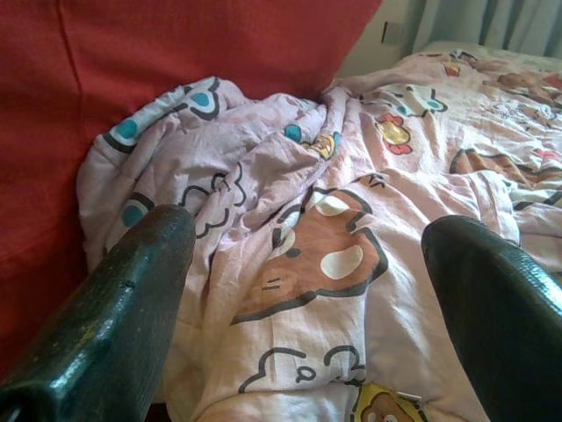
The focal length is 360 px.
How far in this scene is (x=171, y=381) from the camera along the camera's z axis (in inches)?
16.42

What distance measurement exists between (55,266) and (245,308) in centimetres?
29.2

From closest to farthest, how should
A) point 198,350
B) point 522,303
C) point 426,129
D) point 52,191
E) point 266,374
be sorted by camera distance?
point 522,303 → point 266,374 → point 198,350 → point 52,191 → point 426,129

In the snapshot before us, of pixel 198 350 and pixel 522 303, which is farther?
pixel 198 350

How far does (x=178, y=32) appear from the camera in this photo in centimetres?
44.0

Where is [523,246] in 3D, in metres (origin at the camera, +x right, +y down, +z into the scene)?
(0.312, 0.046, 0.451)

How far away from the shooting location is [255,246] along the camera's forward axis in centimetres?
42.3

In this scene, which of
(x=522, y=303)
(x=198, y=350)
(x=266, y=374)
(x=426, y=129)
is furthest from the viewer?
(x=426, y=129)

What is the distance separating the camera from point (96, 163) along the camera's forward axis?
44.2cm

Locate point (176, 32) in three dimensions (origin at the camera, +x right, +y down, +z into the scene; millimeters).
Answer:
(-129, -221, 439)

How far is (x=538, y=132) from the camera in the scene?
77.3 cm

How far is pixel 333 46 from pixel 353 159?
1.068 ft

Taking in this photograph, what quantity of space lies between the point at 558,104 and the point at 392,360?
3.100 feet

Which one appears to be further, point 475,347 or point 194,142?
point 194,142

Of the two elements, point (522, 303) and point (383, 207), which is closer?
point (522, 303)

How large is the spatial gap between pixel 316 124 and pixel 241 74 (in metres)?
0.156

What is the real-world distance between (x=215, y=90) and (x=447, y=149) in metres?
0.450

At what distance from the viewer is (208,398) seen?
0.931 feet

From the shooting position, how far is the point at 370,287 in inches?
13.12

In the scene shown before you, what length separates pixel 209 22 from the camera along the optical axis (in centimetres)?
46.6

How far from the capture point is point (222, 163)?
1.559 ft

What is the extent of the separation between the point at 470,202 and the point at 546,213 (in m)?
0.101

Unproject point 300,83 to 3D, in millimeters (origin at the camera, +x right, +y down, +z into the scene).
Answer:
(43, -279, 780)
